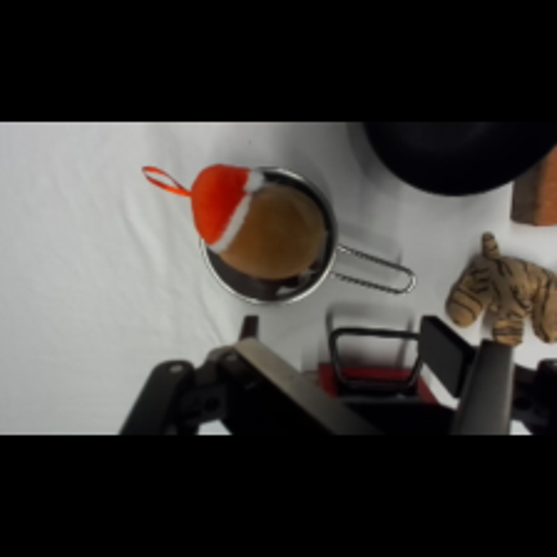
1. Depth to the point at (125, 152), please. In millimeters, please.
Approx. 318 millimeters.
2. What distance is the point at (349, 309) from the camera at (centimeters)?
Approx. 35.2 centimeters.
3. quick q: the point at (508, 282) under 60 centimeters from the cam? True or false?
True.
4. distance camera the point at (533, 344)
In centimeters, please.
Approx. 34.9 centimeters.
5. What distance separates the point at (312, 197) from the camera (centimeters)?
Approx. 27.6 centimeters.
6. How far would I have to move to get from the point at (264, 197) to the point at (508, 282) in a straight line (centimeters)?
Approx. 23.2 centimeters.
